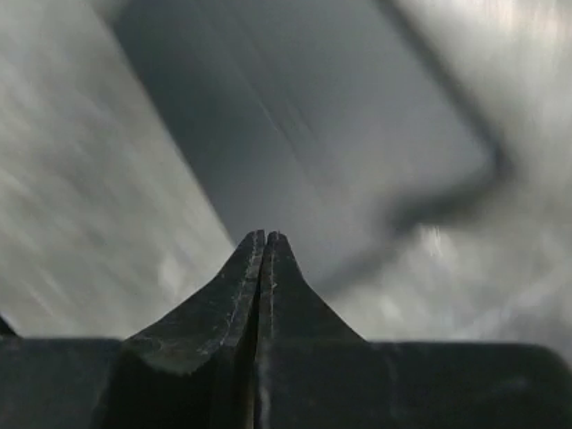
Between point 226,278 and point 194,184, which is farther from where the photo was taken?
point 194,184

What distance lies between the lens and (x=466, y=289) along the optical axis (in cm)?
20.2

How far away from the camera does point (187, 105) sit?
269 millimetres

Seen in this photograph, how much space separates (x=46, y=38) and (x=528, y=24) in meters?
0.278

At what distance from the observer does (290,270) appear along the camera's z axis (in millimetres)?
115

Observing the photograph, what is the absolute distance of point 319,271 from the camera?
23.6 centimetres

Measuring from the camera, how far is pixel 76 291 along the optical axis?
0.332 metres

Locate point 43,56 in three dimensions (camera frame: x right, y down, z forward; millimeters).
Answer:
(-152, -99, 332)

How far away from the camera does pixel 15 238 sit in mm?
366

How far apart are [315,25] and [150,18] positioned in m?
0.101

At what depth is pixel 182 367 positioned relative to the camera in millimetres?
42

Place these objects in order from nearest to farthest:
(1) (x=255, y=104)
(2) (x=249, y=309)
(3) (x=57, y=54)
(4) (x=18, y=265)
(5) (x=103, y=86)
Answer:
(2) (x=249, y=309)
(1) (x=255, y=104)
(5) (x=103, y=86)
(3) (x=57, y=54)
(4) (x=18, y=265)

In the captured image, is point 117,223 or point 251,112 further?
point 117,223

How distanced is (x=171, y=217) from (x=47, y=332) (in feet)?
0.456

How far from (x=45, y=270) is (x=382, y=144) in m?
0.244

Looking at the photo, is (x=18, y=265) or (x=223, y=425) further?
(x=18, y=265)

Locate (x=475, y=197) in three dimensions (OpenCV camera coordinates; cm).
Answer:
(6.9, -0.6, 19.7)

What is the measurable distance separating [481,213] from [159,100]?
0.170 metres

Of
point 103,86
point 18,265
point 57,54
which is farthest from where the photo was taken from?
point 18,265

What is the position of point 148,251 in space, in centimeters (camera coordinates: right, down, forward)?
(-7.4, 1.9, 29.4)

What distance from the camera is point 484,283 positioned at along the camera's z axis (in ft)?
0.651

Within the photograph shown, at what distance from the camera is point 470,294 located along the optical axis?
201 mm

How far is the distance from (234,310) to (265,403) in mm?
61
